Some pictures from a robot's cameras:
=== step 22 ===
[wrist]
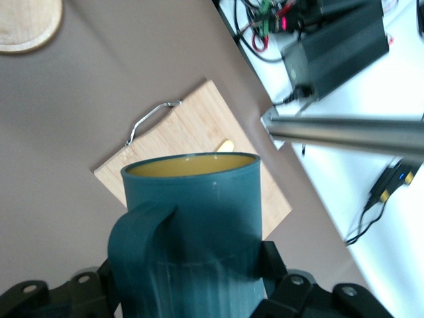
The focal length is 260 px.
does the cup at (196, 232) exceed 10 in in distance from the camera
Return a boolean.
False

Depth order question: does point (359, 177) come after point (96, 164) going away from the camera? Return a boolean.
True

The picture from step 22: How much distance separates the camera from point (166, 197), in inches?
4.3 in.

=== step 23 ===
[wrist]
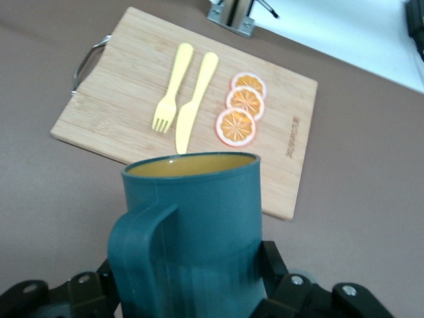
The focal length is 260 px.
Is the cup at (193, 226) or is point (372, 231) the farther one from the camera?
It would be point (372, 231).

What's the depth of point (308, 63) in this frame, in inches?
About 18.1 in from the camera.

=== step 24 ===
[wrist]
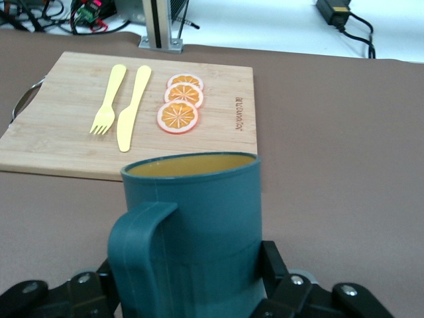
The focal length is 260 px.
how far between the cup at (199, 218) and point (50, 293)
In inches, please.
Best guess: 2.7 in.

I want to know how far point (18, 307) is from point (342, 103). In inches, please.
18.4 in or so.

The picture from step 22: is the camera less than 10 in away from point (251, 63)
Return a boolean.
False

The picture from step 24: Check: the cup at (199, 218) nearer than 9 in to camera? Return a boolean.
True

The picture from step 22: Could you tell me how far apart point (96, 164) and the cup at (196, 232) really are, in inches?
Looks like 12.7 in.

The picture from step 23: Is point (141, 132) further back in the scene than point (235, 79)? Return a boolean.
False

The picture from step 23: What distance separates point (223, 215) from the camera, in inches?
Approximately 4.5 in.

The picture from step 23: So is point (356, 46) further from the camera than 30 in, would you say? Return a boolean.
False

